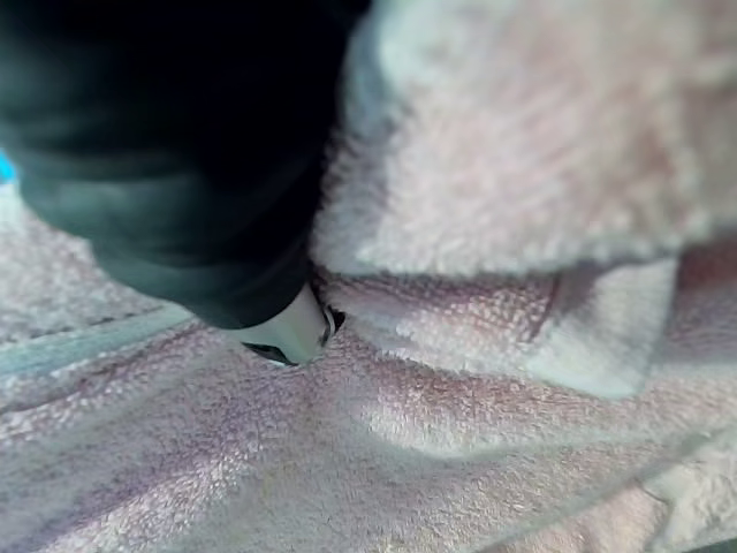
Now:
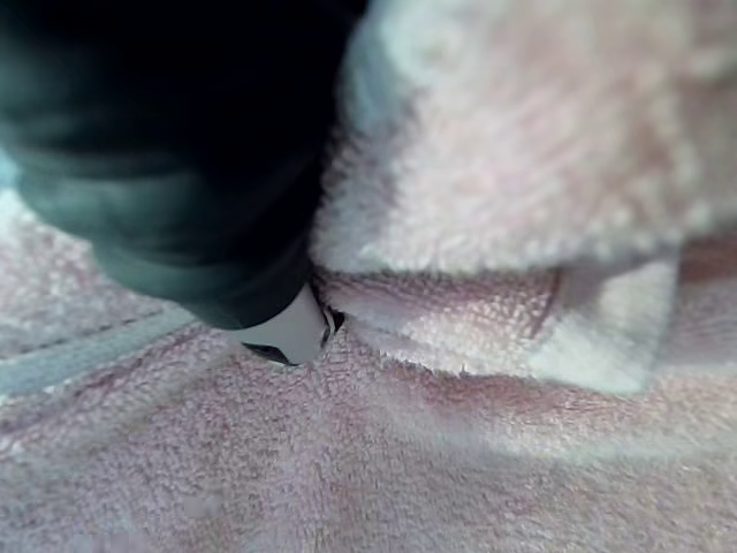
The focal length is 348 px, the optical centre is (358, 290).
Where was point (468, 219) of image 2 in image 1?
moved
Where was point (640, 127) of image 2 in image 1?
moved
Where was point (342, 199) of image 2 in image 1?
moved
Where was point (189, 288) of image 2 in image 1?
on the gripper
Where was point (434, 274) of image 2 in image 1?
moved
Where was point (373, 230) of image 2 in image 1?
moved
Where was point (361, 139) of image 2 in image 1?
moved
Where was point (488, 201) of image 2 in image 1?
moved
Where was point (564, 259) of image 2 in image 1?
moved
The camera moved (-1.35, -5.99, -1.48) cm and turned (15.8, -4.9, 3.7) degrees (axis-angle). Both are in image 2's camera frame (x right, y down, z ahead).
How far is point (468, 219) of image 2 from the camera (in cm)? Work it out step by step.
Same point in image 1: it moved, so can't triangulate
Depth ≈ 7.2 cm
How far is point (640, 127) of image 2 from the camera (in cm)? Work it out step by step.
Same point in image 1: it moved, so can't triangulate
Depth ≈ 5.5 cm
